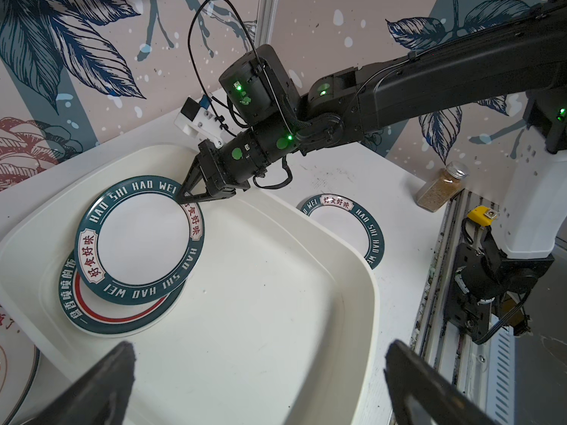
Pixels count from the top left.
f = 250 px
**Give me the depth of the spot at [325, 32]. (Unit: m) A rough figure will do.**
~0.71 metres.

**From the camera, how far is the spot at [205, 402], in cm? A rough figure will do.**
~32 centimetres.

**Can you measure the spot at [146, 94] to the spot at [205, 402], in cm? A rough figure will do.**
~61 centimetres.

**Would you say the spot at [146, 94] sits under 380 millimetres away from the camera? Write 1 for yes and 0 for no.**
0

